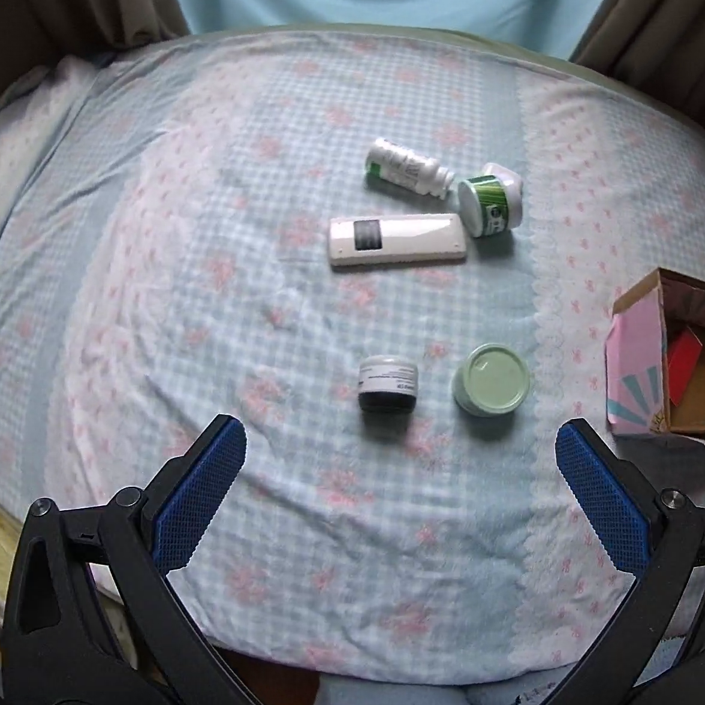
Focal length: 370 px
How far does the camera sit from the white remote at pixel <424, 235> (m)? 0.407 m
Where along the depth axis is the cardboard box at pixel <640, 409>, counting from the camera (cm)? 31.5 cm
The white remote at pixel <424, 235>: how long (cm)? 15.2 cm
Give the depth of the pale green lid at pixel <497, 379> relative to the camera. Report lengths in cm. 33.7 cm
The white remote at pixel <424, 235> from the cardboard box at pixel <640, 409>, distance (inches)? 11.9 in
